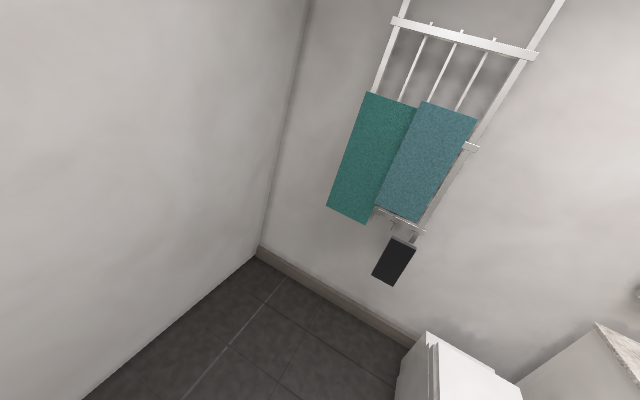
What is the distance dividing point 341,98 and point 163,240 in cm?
98.0

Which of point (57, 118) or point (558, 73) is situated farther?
point (558, 73)

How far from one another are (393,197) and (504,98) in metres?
0.516

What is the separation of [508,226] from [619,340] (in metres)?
0.554

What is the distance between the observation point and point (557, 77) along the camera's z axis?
2.680 ft

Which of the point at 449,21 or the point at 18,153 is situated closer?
the point at 18,153

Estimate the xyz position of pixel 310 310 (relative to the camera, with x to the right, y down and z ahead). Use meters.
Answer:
(-0.060, 0.695, 1.480)

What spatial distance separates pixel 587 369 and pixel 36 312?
1.856m

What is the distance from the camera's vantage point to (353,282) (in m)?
1.485

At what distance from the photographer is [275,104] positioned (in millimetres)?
1155

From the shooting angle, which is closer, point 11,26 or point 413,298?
point 11,26

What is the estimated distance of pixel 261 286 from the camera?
1527mm

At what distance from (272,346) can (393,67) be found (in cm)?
146.6

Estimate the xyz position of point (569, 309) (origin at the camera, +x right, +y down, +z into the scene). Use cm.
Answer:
(110.8, 48.6, 104.5)

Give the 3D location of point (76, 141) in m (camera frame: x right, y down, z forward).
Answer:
(-0.556, -0.133, 0.537)

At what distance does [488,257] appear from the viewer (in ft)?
3.637

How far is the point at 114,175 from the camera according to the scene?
641 mm

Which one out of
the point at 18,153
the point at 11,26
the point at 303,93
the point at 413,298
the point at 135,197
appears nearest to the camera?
the point at 11,26

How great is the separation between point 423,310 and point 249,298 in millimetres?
1026

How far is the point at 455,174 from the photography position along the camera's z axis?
0.972 meters

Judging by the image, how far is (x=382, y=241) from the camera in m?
1.305

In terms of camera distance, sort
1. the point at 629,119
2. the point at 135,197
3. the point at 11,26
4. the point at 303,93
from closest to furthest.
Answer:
1. the point at 11,26
2. the point at 135,197
3. the point at 629,119
4. the point at 303,93

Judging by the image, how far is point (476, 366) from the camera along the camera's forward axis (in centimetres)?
100.4
